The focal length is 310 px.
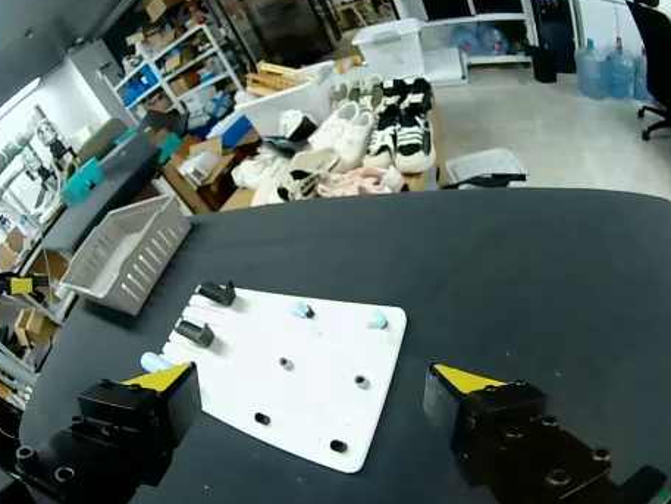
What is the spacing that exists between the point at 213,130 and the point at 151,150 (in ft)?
3.201

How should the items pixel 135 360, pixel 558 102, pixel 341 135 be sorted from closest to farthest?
pixel 135 360 < pixel 341 135 < pixel 558 102

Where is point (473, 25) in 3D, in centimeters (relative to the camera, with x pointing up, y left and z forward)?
(204.1, -129.6, 205.4)

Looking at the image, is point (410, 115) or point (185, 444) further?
point (410, 115)

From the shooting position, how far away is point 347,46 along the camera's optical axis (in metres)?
3.592

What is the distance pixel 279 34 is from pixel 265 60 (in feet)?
1.564

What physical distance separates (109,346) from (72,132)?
4971mm

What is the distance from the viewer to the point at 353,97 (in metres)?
1.151

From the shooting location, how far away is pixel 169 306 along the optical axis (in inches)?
17.00

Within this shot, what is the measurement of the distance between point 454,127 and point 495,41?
4.191 ft

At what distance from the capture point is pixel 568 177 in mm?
1254

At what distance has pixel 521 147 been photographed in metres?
1.520

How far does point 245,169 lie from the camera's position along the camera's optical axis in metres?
1.078

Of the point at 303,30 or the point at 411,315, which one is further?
the point at 303,30

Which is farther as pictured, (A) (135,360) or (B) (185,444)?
(A) (135,360)

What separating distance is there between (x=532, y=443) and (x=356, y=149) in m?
0.944

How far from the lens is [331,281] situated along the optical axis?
35.3 cm

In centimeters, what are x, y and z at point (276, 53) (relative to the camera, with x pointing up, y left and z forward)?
(248.9, 69.1, 325.7)

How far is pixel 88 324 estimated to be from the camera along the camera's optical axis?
1.649 feet

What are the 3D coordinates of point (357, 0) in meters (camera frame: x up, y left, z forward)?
(3.774, -0.411, 3.529)

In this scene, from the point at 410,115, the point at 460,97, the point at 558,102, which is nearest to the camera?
the point at 410,115

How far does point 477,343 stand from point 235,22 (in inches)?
144.85

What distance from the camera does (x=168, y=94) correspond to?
338.3cm
